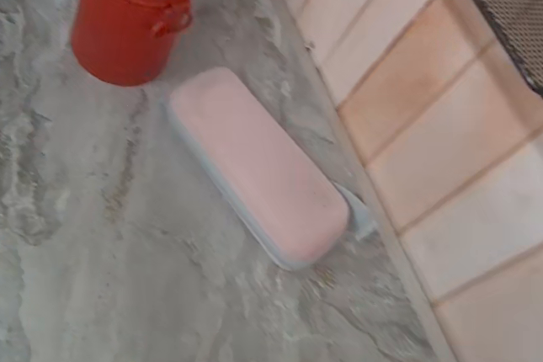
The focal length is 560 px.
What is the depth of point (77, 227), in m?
0.414
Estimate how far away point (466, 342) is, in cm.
48.2
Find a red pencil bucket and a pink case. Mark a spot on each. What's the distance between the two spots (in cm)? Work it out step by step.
Red pencil bucket: at (134, 18), depth ≈ 43.9 cm
Pink case: at (274, 183), depth ≈ 44.9 cm
Difference in the image plane ≈ 16.3 cm
Depth difference = 44.9 − 43.9 = 1.0 cm
Distance = √(difference in the image plane² + depth difference²) = √(16.3² + 1.0²) = 16.3 cm
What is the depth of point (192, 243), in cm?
43.7
